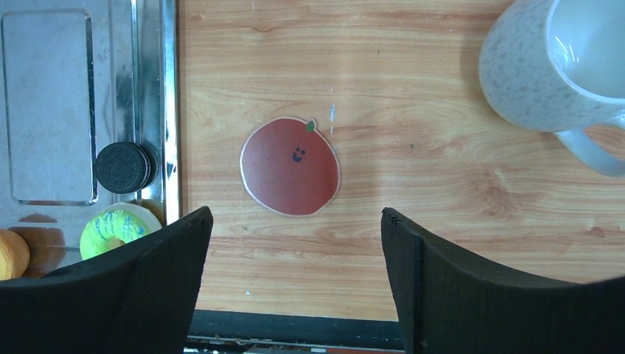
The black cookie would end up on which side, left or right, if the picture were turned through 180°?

right

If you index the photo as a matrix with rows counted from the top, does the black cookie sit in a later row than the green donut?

no

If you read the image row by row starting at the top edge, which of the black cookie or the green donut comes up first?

the black cookie

